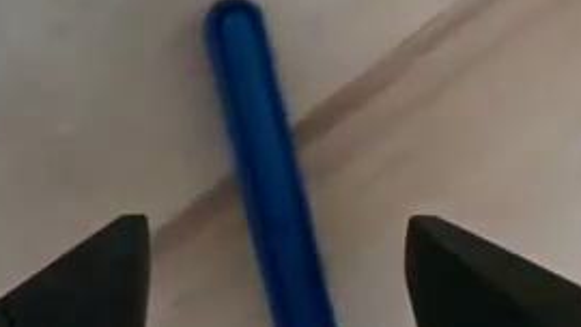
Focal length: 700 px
Estimate how far from the lens the blue stick seen at (280, 257) is. I need it in cm.
=> It's roughly 11.5 cm from the lens.
So is the surface at (117, 224) further from the camera than 4.8 cm, would you say?
=> Yes
how about the surface at (504, 130), is it farther than 30 cm from the camera
=> No
Camera-to-surface at (358, 112) range, in cm?
=> About 12.6 cm.
What's the straight distance from the surface at (461, 130) over to the blue stick seen at (280, 257), in cm?
=> 4.2 cm
